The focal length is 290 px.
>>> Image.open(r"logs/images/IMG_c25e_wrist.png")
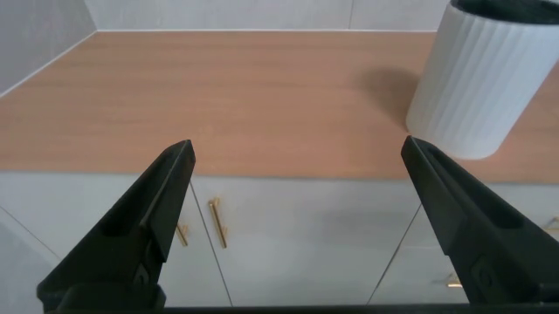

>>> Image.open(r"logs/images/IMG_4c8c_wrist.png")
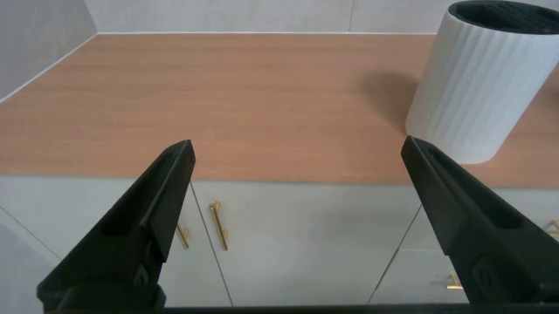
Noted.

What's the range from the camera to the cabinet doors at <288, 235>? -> About 57.0 centimetres
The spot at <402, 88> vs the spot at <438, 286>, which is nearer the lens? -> The spot at <402, 88>
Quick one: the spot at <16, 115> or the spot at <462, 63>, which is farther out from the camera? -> The spot at <16, 115>
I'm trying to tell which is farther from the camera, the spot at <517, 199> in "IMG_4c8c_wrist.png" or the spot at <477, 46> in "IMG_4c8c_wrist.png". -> The spot at <517, 199> in "IMG_4c8c_wrist.png"
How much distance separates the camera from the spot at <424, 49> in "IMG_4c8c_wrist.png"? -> About 75.0 centimetres
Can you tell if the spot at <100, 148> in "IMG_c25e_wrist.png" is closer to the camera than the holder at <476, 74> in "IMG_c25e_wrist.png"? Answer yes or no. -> No
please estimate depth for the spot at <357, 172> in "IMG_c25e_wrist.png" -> About 42.3 centimetres
